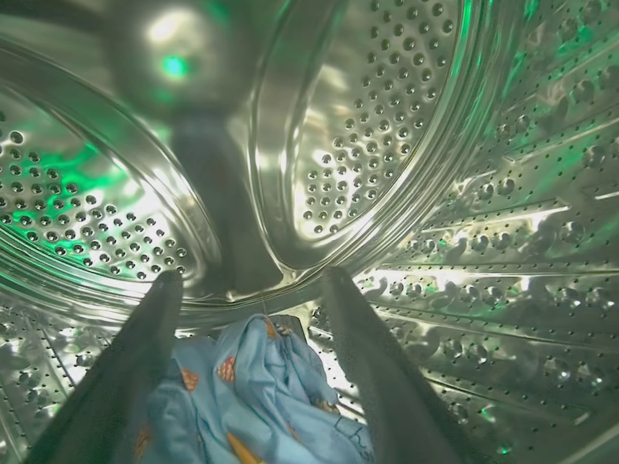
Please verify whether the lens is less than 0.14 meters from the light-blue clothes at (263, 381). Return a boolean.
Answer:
False
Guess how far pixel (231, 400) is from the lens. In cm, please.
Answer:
Close to 21.3 centimeters.
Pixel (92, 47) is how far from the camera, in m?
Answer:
Somewhere near 0.213 meters.
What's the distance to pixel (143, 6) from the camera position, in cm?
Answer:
That's 20.1 centimeters.
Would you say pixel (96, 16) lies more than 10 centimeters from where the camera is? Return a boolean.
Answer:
True
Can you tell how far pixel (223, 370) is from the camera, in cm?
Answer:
Around 23.1 centimeters.
